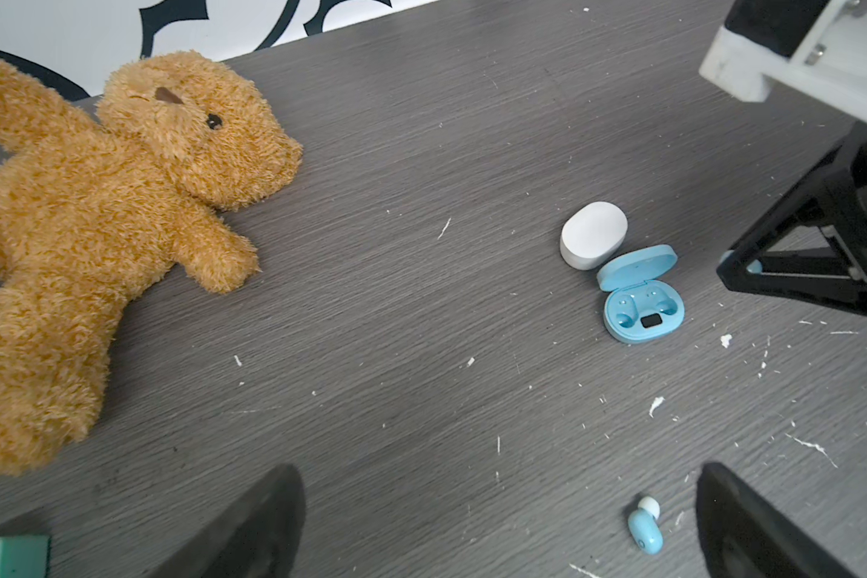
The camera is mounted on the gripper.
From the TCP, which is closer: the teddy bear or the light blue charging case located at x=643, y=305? Looks like the light blue charging case.
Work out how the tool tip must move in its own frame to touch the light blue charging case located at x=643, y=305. It's 11.5 cm right, 7.9 cm down and 19.5 cm forward.
